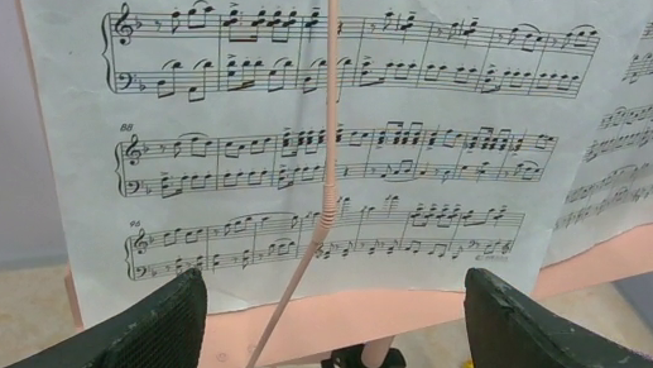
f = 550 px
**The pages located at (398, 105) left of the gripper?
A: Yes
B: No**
B

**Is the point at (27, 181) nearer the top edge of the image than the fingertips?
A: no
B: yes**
B

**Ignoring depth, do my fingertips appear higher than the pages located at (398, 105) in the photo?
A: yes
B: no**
B

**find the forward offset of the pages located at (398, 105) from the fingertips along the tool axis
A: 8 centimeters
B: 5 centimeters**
A

